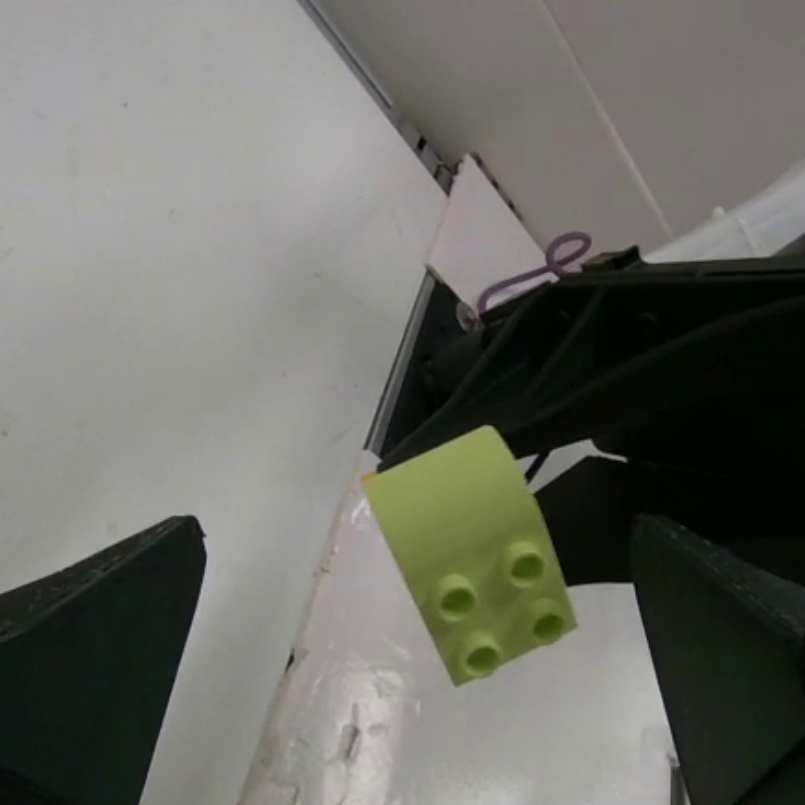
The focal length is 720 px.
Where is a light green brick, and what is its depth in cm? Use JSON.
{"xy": [457, 514], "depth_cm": 14.8}
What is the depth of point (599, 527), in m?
0.197
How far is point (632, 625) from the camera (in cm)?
72.0
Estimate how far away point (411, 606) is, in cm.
46.1
